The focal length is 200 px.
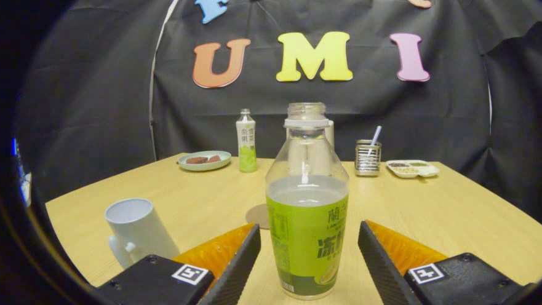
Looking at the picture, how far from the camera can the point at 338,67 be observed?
2.404ft

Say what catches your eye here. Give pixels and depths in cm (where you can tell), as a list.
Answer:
- pale green plate (221, 160)
- bench (466, 216): 19.3 cm
- metal mesh holder (368, 157)
- small bottle (247, 142): 59.2 cm
- white divided tray (412, 168): 45.6 cm
- white cup (136, 228)

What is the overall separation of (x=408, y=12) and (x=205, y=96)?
112.1 centimetres

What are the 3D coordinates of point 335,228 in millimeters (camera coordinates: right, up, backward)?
(39, -56, -112)

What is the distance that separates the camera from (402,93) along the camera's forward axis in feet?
2.11

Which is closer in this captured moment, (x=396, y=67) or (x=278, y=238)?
(x=278, y=238)

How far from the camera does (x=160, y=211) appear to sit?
34.3 centimetres

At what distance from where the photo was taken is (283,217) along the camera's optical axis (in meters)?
0.12

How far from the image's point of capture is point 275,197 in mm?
119

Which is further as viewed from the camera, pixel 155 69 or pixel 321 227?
pixel 155 69

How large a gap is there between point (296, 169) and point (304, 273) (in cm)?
9.0

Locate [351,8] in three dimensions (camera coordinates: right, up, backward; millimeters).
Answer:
(343, 820, -654)

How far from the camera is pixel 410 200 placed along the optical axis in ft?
1.04

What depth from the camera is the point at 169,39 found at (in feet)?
2.98

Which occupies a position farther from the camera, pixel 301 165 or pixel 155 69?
pixel 155 69

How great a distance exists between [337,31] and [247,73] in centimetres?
47.7

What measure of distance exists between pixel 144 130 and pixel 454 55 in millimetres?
1644

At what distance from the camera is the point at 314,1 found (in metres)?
0.70
